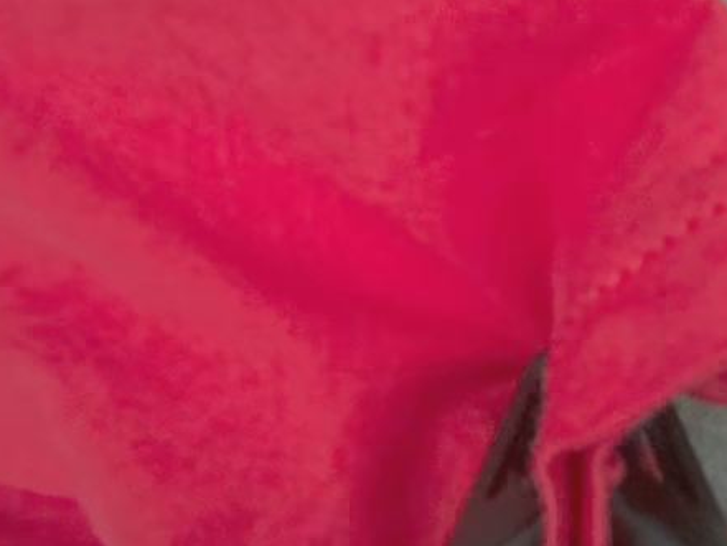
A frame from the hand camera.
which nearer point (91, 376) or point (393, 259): point (393, 259)
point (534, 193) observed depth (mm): 94
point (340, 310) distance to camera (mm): 109
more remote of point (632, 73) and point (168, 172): point (168, 172)
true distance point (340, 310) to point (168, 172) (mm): 31
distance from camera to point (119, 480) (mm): 125
